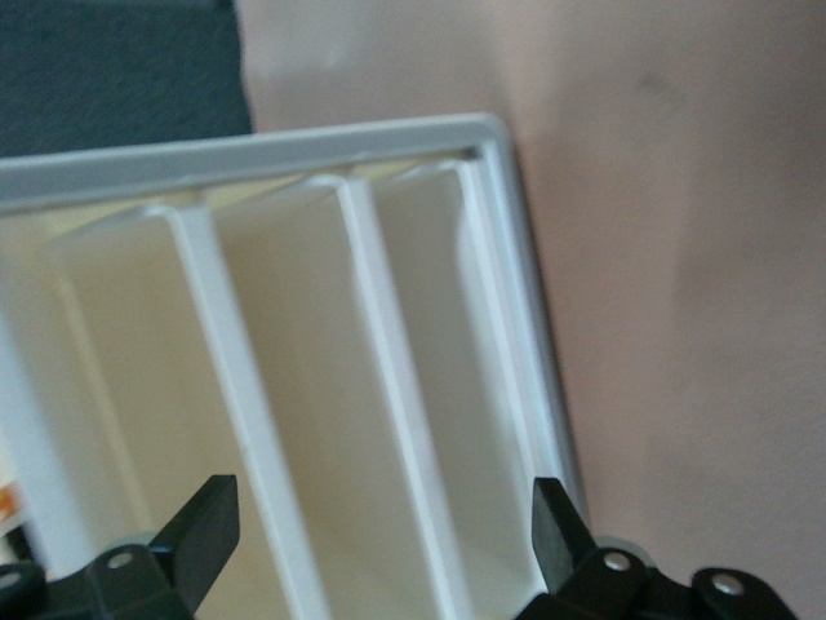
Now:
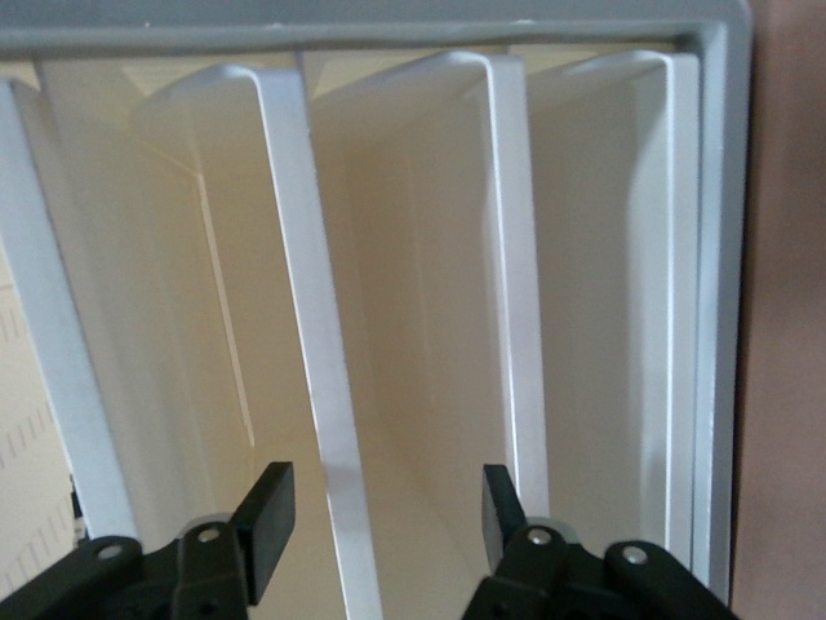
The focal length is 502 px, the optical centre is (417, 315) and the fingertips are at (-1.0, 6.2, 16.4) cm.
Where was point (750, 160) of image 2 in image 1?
[530, 224]
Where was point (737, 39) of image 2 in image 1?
[503, 148]
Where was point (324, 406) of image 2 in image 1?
[261, 452]
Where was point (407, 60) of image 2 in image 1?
[277, 184]
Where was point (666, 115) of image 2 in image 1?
[467, 201]
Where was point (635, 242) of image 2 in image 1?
[467, 291]
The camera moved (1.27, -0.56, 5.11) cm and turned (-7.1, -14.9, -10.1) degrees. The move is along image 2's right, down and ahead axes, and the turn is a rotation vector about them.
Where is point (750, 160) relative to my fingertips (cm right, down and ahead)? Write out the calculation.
Match in image 1: (530, 224)
Lens distortion: too large to triangulate
Depth: about 17.6 cm
Right of the camera = (x - centre x) * depth / focal length = (750 - 417) * 17.6 / 502 = 11.7 cm
Down from the camera = (y - centre y) * depth / focal length = (160 - 315) * 17.6 / 502 = -5.4 cm
Offset = (right, down, depth) - fingertips = (11.7, -5.4, 17.6) - (-1.0, 6.2, 16.4) = (12.7, -11.6, 1.2) cm
Is that point where the fingertips would close? no
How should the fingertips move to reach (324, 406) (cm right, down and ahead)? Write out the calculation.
Match in image 1: (261, 452)
Lens distortion: small
With the camera's turn undone = (261, 452) rotated by (7.1, 14.9, 10.1) degrees = (383, 366)
Disparity in x = 383 - 324 = 59 px
Pixels from centre = 383 - 417 = -34 px
Depth = (focal length * move right - pixels from centre * move ahead) / disparity = (502 * 1.27 - (-34) * 5.11) / 59 = (637.54 - (-173.74)) / 59 = 811.28 / 59 = 13.8 cm
Right of the camera = (x - centre x) * depth / focal length = (324 - 417) * 13.8 / 502 = -2.6 cm
Down from the camera = (y - centre y) * depth / focal length = (406 - 315) * 13.8 / 502 = 2.5 cm
Offset = (right, down, depth) - fingertips = (-2.6, 2.5, 13.8) - (-1.0, 6.2, 16.4) = (-1.6, -3.7, -2.6) cm
Is that point where the fingertips would close? no
